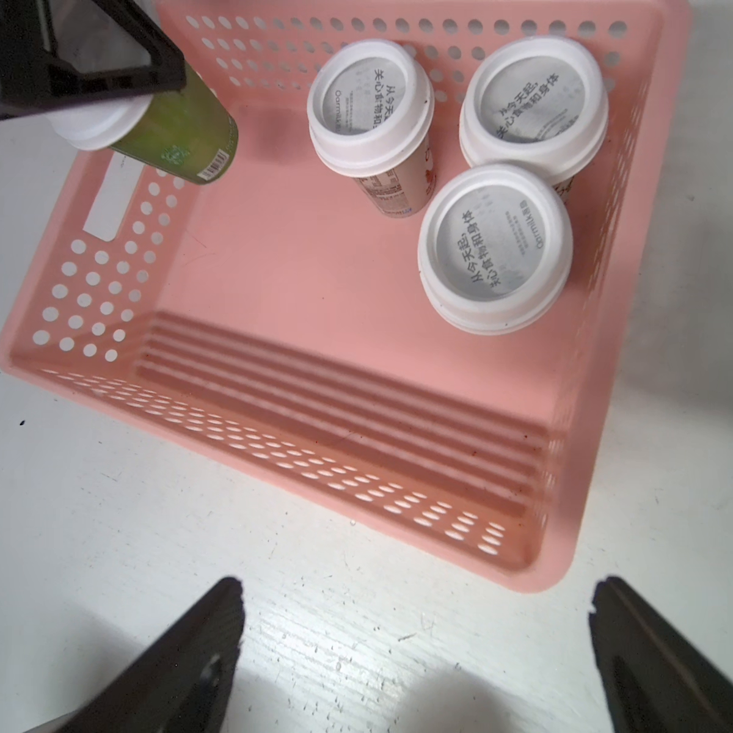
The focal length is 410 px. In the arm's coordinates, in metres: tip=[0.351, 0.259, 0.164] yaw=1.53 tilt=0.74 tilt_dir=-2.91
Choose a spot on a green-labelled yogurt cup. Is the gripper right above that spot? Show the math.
Green-labelled yogurt cup: at (171, 136)
Going straight down, the gripper lands at: (459, 548)
Error right in the image ≈ -0.145 m
Error up in the image ≈ 0.184 m
Image right, in the arm's axes = (cos(yaw), sin(yaw)) = (cos(1.53), sin(1.53)) = (0.041, 0.999)
Image up, in the arm's axes = (-sin(yaw), cos(yaw)) = (-0.999, 0.041)
Move = error right · image right + error up · image up = -0.145 · (0.041, 0.999) + 0.184 · (-0.999, 0.041) = (-0.190, -0.137) m
Target = tip + move = (0.351, 0.259) + (-0.190, -0.137) = (0.161, 0.122) m
Distance to move = √((-0.190)² + (-0.137)²) = 0.234 m
Lined up (within 0.02 m)? 0.234 ≥ 0.02, so no
